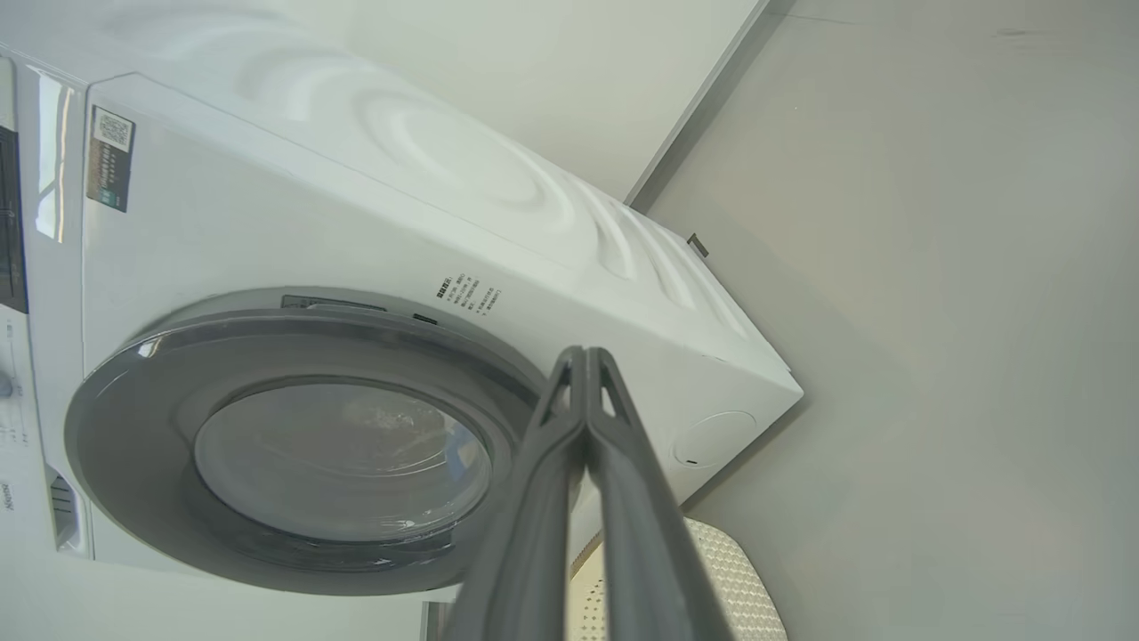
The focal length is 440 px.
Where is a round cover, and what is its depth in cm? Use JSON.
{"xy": [712, 439], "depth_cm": 50.4}
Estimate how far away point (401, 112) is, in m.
0.469
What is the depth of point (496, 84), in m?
0.774
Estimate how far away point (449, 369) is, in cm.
33.6
